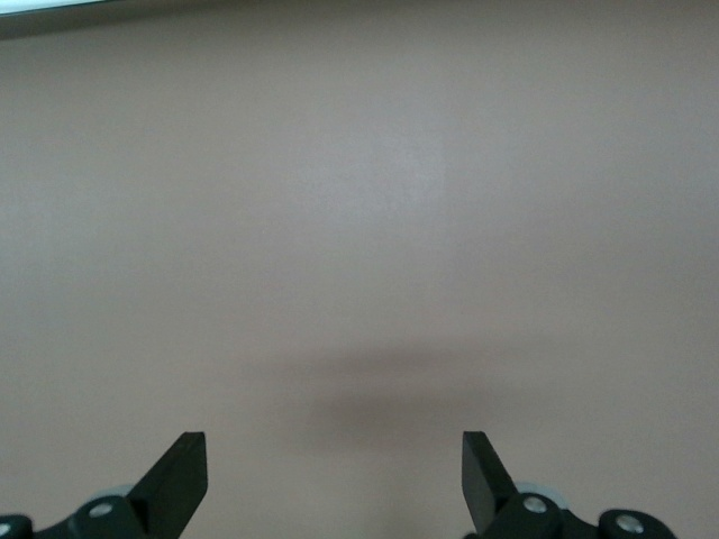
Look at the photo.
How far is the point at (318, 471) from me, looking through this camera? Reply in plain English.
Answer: Estimated at 26.1 inches.
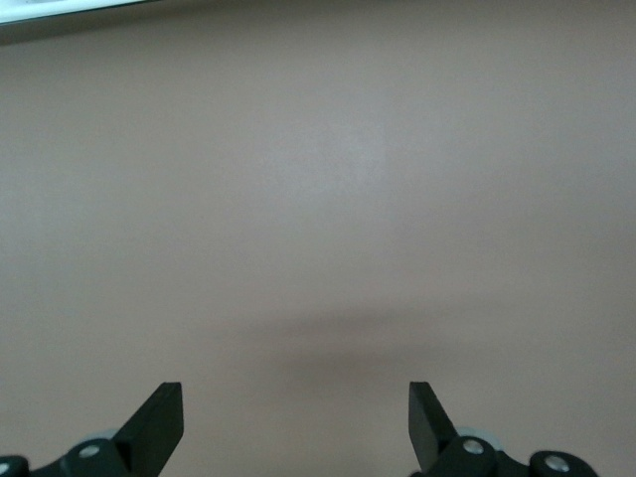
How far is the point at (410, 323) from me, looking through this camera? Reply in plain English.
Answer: Estimated at 25.0 inches.
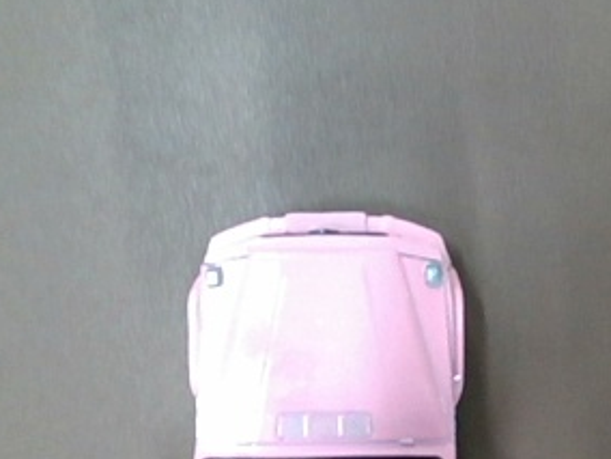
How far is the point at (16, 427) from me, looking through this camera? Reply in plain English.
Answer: Estimated at 7.3 inches.
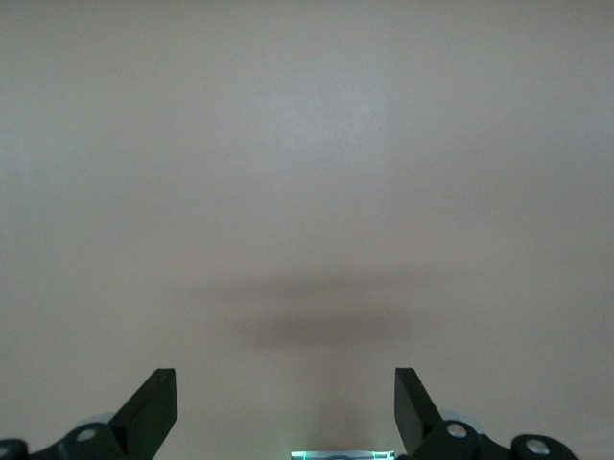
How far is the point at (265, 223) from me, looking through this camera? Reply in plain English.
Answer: Estimated at 25.2 inches.
